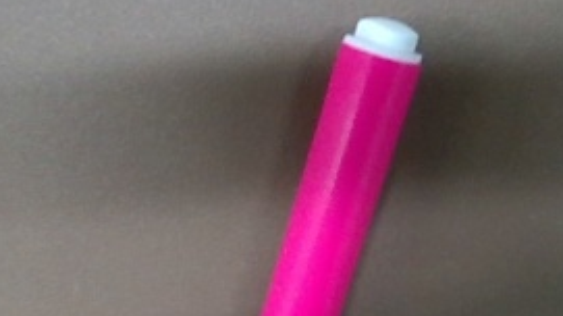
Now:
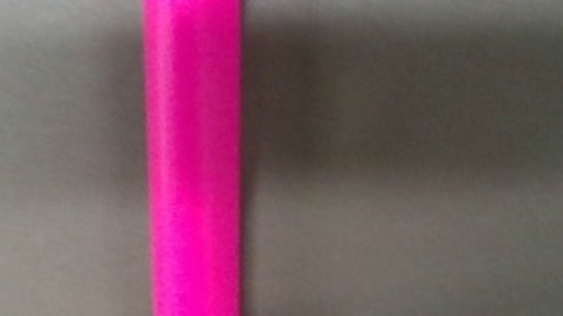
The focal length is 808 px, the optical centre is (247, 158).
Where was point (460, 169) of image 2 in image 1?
[433, 222]
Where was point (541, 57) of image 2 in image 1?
[498, 129]
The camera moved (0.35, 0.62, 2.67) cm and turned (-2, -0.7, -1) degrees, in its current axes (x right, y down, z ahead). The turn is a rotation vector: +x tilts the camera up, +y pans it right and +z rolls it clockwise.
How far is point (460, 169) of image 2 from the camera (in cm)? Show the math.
Same point in image 1: (433, 222)
Lens distortion: small
Without the rotation = (433, 222) rotated by (2, 0.7, 1) degrees = (442, 197)
Disparity in y = 197 - 169 = 28 px
Pixels from centre = 197 - 158 = 39 px
Depth = (focal length · move down - pixels from centre · move ahead) / disparity = (808 · 0.62 - 39 · 2.67) / 28 = (500.96 - 104.13) / 28 = 396.83 / 28 = 14.2 cm
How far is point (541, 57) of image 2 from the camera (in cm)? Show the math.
Same point in image 1: (498, 129)
Lens distortion: small
Without the rotation = (498, 129) rotated by (2, 0.7, 1) degrees = (510, 105)
Disparity in y = 105 - 57 = 48 px
Pixels from centre = 105 - 158 = -53 px
Depth = (focal length · move down - pixels from centre · move ahead) / disparity = (808 · 0.62 - (-53) · 2.67) / 48 = (500.96 - (-141.51)) / 48 = 642.47 / 48 = 13.4 cm
